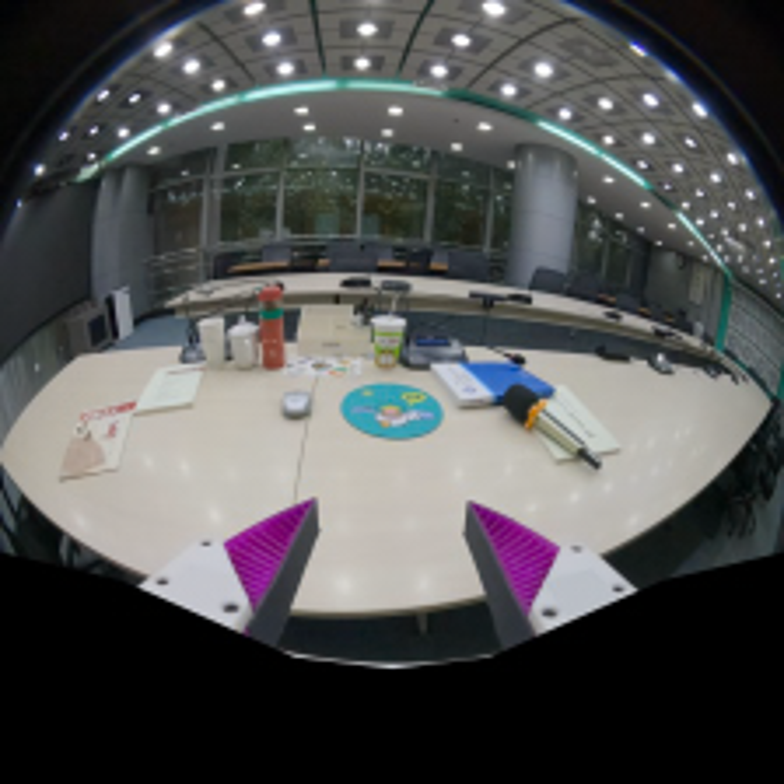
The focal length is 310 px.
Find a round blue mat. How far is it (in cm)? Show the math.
Position in the image: (393, 411)
Edge pixels: (341, 411), (442, 411)
Size in pixels = 442 - 341 = 101 px
Physical size ≈ 22.0 cm
Depth = focal length · physical size / size in pixels = 310 · 22.0 / 101 = 67.5 cm
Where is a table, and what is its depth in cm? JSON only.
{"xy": [211, 474], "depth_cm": 43.2}
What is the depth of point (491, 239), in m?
5.378
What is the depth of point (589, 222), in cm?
515.4
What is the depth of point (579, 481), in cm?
47.6
